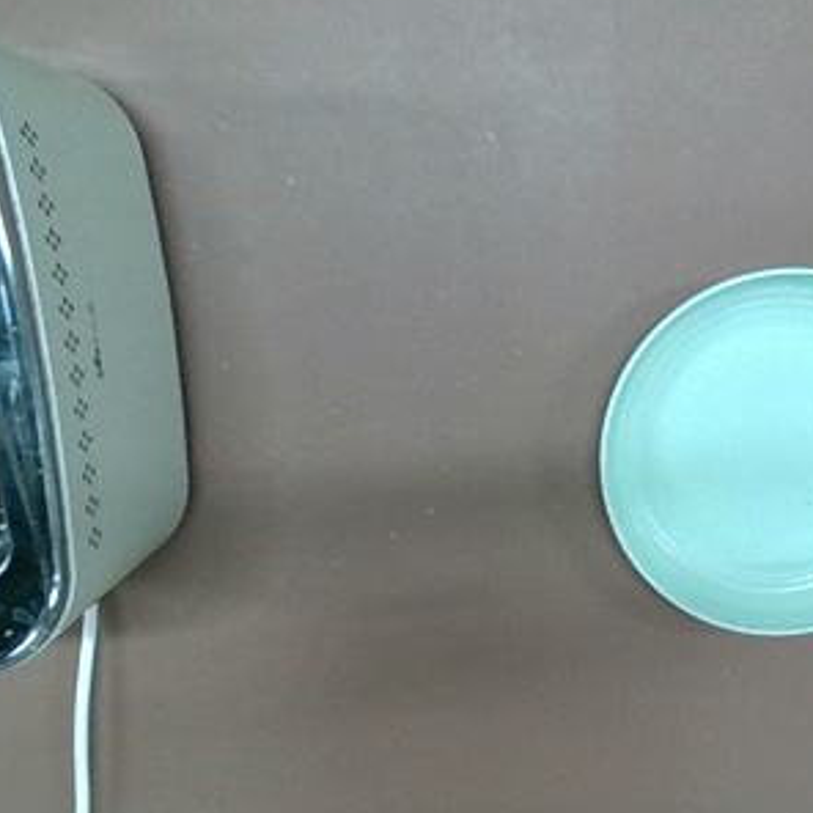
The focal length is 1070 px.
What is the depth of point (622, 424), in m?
0.57
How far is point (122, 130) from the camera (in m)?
0.51
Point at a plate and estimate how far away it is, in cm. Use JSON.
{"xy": [784, 451], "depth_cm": 58.0}
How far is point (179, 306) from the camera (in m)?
0.56
